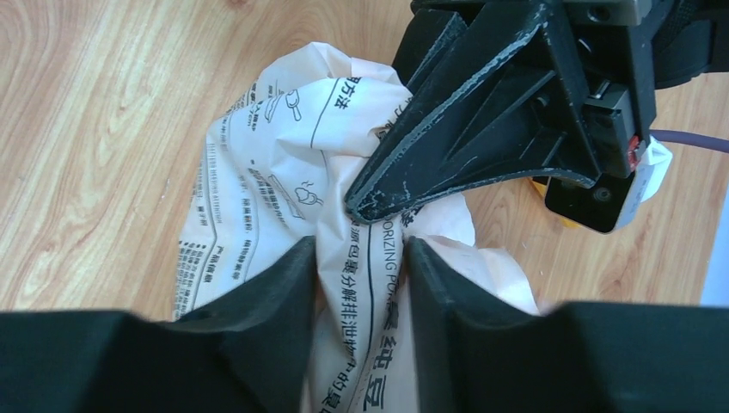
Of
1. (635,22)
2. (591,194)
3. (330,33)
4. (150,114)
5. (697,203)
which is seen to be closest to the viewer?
(635,22)

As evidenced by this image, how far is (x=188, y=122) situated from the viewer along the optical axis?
9.07 inches

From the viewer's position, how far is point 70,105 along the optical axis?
0.207m

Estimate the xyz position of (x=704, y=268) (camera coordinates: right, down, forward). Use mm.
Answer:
(422, 78, 449)

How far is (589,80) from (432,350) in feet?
0.381

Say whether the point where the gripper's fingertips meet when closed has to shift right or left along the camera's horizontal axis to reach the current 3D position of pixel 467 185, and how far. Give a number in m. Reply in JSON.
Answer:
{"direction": "right", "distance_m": 0.044}

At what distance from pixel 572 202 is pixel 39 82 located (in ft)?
0.994

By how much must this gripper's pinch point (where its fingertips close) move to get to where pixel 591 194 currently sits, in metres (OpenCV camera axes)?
(0.129, -0.024, 0.046)

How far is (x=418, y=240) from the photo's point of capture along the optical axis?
0.431 ft

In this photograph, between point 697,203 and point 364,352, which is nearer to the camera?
point 364,352

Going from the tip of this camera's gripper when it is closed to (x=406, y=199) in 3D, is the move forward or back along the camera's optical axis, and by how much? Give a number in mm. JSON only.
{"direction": "back", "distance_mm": 27}

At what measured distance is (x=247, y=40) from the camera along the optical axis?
0.242 m

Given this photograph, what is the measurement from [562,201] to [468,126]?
0.389 feet

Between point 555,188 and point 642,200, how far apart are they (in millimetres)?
42

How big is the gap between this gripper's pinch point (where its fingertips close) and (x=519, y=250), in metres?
0.242

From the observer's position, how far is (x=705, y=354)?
0.031 m

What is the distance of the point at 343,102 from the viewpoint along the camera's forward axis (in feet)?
0.390

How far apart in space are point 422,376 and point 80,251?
21.3 cm

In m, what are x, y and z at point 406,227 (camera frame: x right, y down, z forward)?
(0.016, 0.008, 0.132)

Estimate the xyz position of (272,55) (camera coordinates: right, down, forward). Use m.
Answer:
(-0.060, -0.101, 0.248)

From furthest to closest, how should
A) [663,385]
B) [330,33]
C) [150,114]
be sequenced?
[330,33], [150,114], [663,385]

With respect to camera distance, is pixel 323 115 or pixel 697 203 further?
pixel 697 203

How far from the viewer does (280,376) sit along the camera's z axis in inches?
3.20

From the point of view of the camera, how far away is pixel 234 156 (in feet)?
0.465

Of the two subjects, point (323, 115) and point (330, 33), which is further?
point (330, 33)

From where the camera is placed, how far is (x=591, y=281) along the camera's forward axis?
374 millimetres

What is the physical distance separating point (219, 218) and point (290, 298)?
71 millimetres
